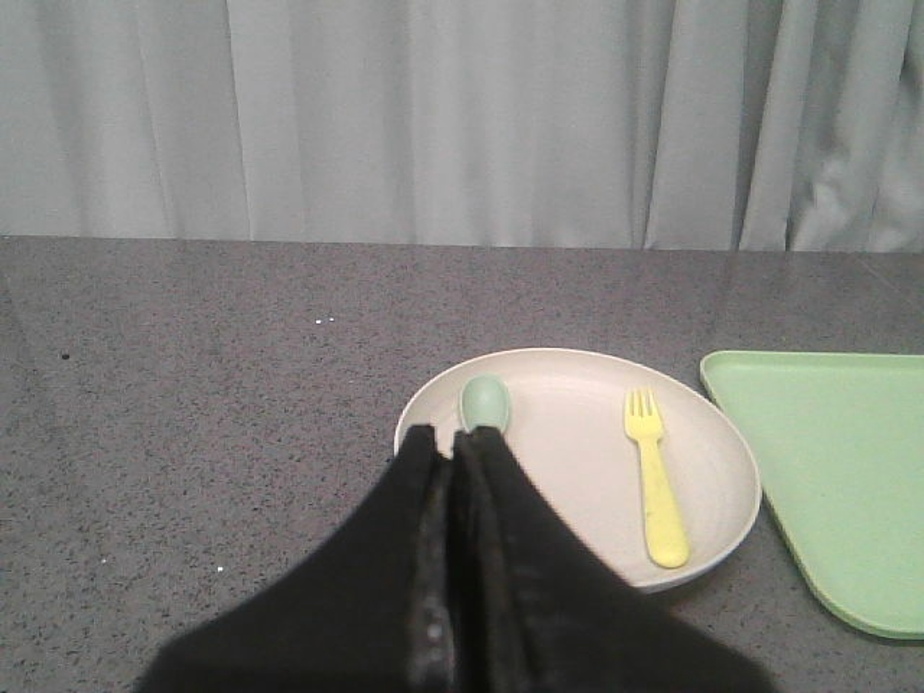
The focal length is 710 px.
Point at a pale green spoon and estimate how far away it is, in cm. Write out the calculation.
Position in the image: (487, 403)
Edge pixels: (459, 403), (508, 403)
Apparent span = 508 - 459 = 49 px
True span ≈ 3.5 cm
Distance from the camera = focal length × true span / apparent span = 710 × 3.5 / 49 = 50.7 cm
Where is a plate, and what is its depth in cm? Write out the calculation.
Position in the image: (578, 478)
Edge pixels: (448, 368), (747, 534)
Apparent span = √((747 - 448)² + (534 - 368)²) = 342 px
True span ≈ 22.5 cm
Distance from the camera = focal length × true span / apparent span = 710 × 22.5 / 342 = 46.7 cm
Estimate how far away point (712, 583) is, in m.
0.395
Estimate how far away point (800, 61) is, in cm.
70.5
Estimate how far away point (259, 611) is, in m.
0.065
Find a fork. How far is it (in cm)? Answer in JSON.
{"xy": [653, 484], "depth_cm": 44.1}
